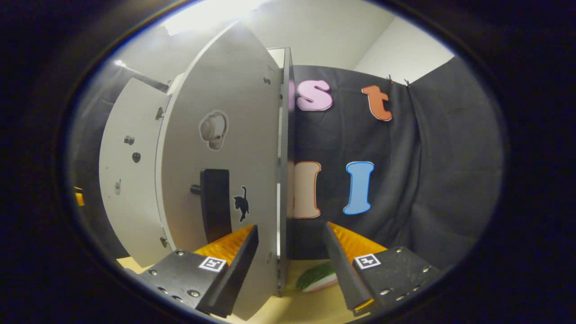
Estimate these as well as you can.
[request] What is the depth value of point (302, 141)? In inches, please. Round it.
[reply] about 27 in
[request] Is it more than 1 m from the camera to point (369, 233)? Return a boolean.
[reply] false
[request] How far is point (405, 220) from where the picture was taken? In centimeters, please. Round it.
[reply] about 61 cm
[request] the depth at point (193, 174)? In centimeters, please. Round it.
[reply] about 12 cm
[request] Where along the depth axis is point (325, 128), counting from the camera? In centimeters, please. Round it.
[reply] about 67 cm
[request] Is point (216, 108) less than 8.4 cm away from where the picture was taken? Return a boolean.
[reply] false
